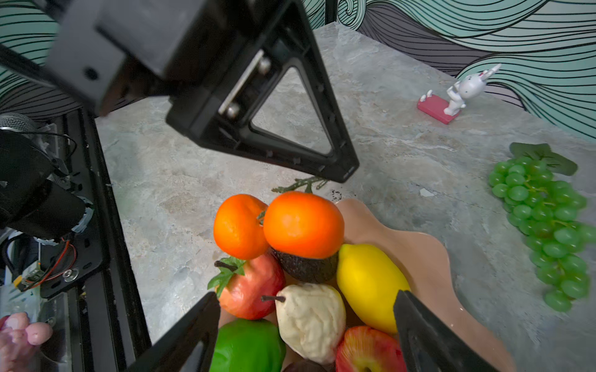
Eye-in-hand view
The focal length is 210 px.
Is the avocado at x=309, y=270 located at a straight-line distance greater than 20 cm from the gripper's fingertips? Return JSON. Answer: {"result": false}
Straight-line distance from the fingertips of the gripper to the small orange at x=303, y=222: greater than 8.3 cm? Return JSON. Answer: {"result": false}
